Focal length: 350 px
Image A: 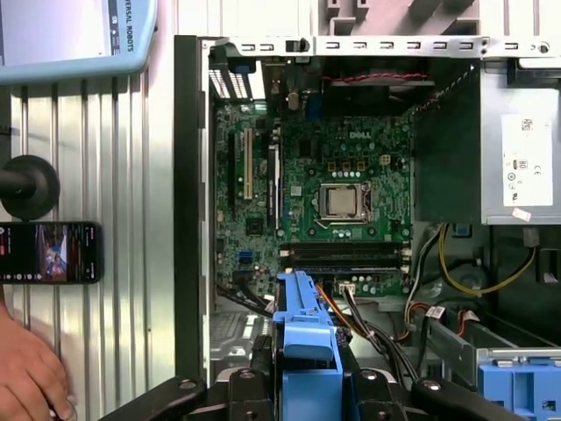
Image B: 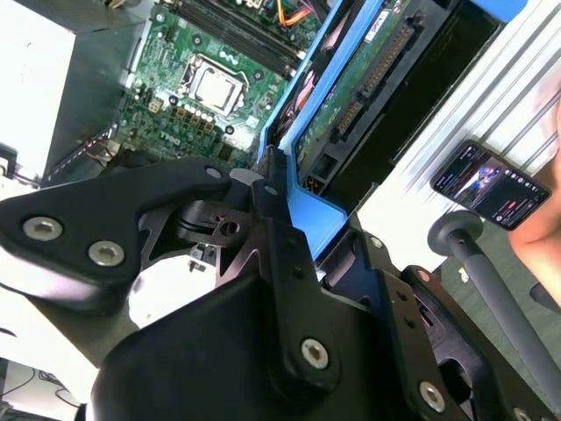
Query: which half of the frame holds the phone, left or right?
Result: right
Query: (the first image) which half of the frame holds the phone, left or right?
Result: left
